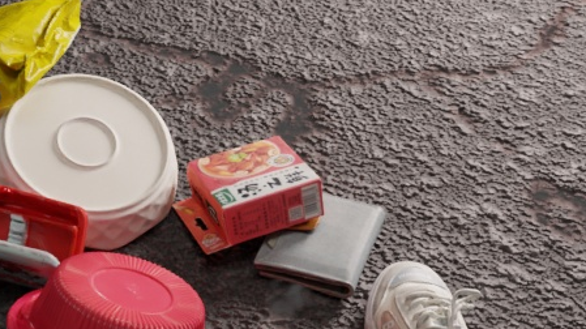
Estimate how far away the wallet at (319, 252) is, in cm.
118.8
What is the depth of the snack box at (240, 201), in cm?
120.0
